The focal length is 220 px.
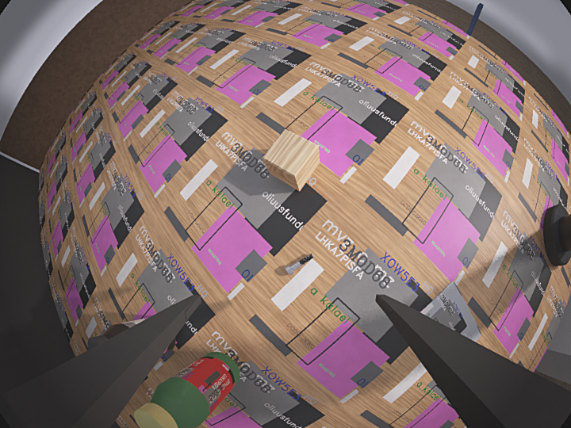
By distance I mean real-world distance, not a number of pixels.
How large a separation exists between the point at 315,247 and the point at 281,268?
37mm

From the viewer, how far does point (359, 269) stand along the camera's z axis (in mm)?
187

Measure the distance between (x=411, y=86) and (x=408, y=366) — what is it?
336mm

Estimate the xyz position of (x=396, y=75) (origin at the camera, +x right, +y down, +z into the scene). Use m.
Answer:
(0.154, -0.192, 0.231)

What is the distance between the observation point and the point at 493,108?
0.19m

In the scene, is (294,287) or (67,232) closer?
(294,287)

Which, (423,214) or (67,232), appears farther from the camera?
(67,232)

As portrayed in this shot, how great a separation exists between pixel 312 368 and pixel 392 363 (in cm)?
8.1

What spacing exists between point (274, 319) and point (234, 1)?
0.71 metres

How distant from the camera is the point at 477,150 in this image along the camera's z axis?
0.619 feet

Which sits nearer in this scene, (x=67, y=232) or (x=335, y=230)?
(x=335, y=230)

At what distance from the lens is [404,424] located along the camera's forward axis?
0.13 meters

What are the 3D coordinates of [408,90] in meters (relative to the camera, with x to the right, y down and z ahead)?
(0.163, -0.163, 0.222)

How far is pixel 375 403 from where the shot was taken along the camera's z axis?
0.489ft

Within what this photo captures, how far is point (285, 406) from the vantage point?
16.4 cm

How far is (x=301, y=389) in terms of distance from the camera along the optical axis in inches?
6.57

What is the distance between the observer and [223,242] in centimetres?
21.6
